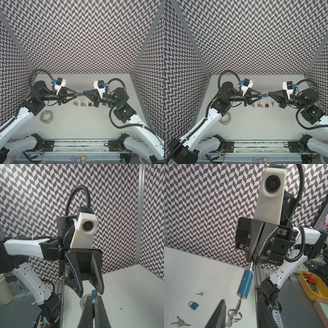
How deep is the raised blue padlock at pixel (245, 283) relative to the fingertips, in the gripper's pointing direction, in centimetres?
Approx. 1.0 centimeters.
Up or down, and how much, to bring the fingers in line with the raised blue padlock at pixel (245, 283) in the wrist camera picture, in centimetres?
Up: 1.6 centimeters.
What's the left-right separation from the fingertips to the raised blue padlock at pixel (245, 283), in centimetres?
Right: 0.6 centimeters.
